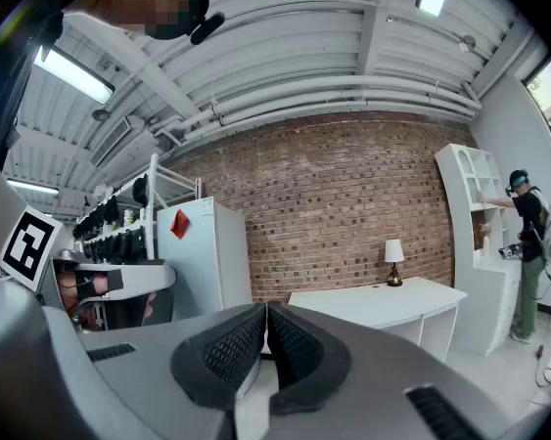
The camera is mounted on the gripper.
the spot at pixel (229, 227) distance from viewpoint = 1.01 m
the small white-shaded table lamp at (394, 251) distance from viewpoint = 0.98 m
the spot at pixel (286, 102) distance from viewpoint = 1.20 m
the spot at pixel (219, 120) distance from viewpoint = 1.30 m
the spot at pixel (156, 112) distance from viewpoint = 1.22 m
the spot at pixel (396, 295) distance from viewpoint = 0.82 m
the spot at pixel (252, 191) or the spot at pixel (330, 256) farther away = the spot at pixel (252, 191)
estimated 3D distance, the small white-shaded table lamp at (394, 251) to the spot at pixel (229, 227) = 1.29 m
